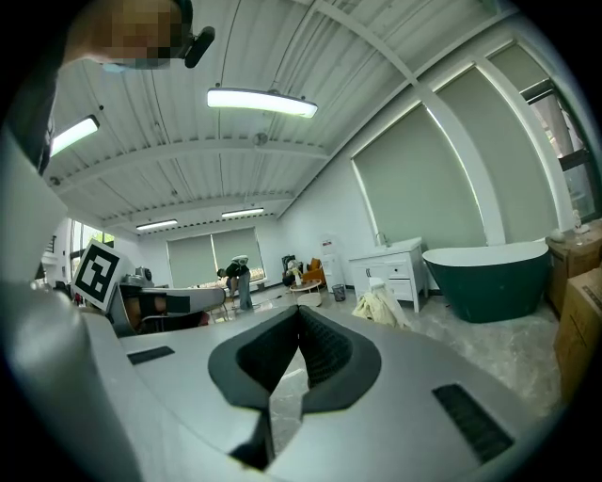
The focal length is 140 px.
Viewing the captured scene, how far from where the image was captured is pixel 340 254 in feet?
9.827

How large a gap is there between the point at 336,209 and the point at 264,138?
6.260 feet

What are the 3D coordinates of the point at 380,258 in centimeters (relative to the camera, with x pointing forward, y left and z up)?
(165.0, -99.6, -25.4)

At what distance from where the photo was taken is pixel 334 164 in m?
2.681

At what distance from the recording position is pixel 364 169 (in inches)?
87.12

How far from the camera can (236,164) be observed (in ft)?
7.477

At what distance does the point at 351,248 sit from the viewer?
2.684 metres

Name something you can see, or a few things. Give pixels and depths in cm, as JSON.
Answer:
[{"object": "garment", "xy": [382, 306], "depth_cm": 42.3}]

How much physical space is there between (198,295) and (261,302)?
3.727 metres

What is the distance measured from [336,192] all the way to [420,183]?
5.196ft

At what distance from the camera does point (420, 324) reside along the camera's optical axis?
105.7 cm

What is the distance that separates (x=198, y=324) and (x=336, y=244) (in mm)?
3038

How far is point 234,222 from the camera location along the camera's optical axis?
4.897 meters

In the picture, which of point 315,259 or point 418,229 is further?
point 315,259

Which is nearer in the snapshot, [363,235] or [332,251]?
[363,235]

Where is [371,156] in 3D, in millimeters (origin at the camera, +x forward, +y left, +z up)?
(2041, -1158, 1359)

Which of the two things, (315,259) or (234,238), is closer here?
(315,259)

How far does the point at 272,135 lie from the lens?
1862 millimetres
